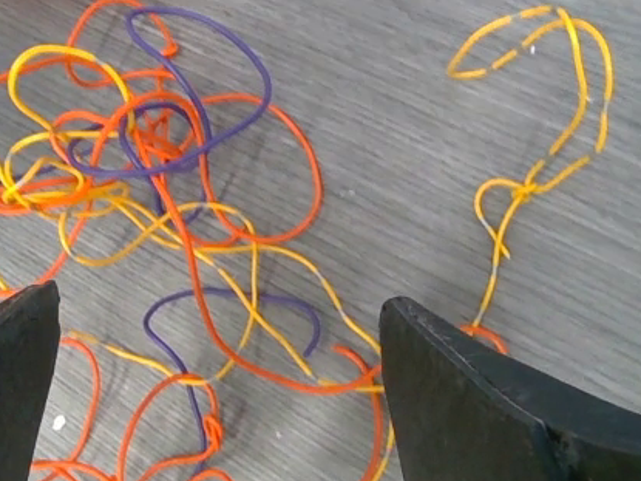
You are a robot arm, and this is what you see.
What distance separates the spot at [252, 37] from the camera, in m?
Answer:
0.234 metres
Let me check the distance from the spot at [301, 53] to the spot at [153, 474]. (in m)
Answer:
0.153 metres
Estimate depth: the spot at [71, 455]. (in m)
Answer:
0.231 metres
